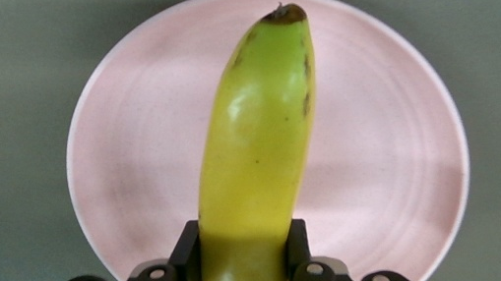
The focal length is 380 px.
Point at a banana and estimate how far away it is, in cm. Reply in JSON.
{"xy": [262, 115], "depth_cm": 12.1}
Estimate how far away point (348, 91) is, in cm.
18.5
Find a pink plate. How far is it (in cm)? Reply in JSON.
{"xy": [382, 198], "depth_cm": 20.0}
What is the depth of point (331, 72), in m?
0.182
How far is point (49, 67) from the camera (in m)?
0.195
